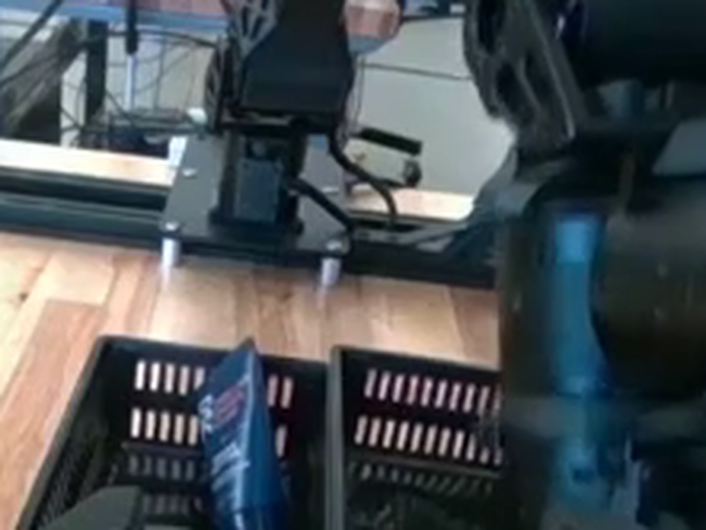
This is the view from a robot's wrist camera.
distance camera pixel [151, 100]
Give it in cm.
274.5

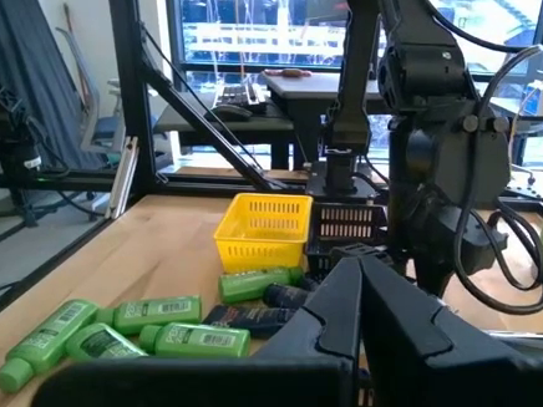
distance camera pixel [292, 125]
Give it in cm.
107.1

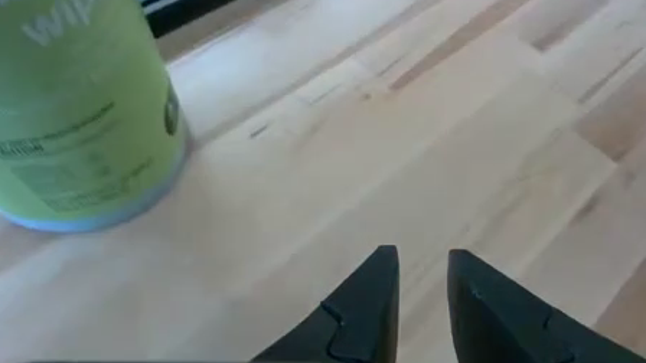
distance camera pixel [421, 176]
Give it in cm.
27.4

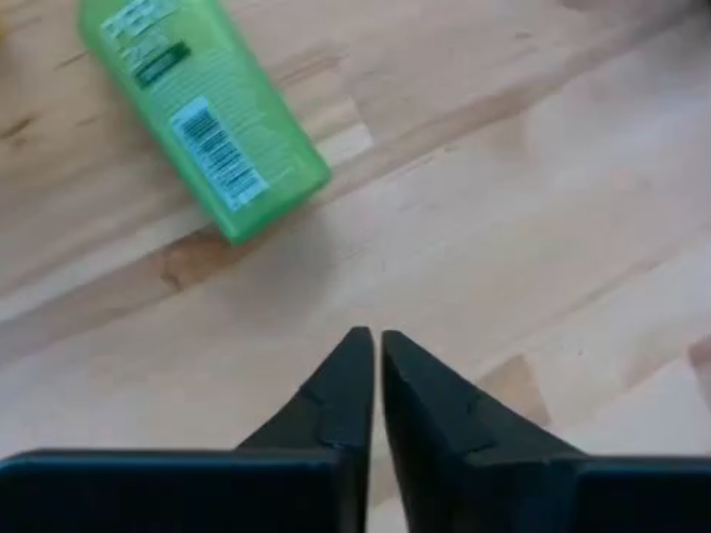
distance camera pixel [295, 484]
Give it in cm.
3.4

